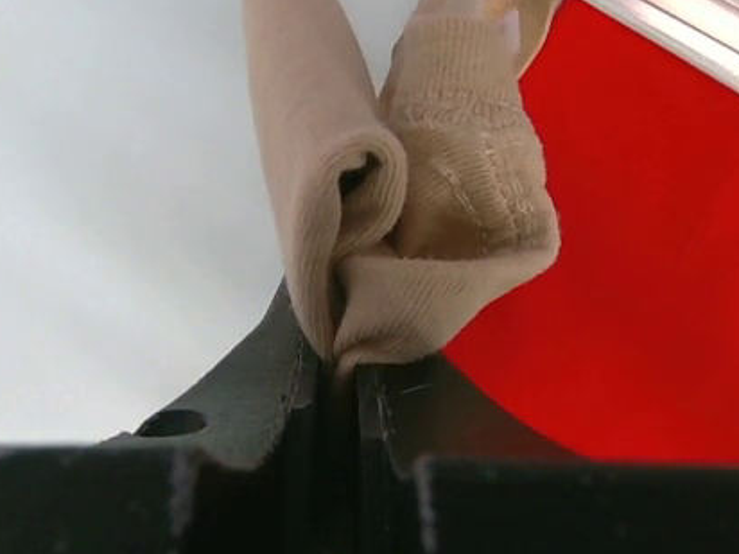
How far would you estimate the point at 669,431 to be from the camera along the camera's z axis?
1.196ft

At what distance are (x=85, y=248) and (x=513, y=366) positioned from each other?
10.85 inches

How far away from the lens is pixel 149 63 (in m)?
0.43

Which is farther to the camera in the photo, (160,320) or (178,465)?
(160,320)

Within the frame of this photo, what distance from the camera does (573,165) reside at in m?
0.36

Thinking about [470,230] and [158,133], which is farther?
[158,133]

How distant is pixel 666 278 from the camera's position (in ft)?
1.18

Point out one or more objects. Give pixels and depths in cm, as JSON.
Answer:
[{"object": "tan t-shirt", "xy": [424, 194], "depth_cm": 11.7}]

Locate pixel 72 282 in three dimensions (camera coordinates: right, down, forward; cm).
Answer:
(-19.2, 0.4, 44.5)

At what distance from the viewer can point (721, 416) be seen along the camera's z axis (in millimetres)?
359

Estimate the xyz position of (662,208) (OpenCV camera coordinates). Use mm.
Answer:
(147, -34, 359)

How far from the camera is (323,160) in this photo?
0.351 feet

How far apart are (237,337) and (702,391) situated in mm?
258

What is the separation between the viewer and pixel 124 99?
432 mm

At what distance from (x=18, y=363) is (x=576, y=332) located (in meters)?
0.35

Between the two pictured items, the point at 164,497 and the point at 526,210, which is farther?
the point at 526,210

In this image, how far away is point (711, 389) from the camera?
36.0 centimetres

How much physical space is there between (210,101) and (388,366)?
0.35 m
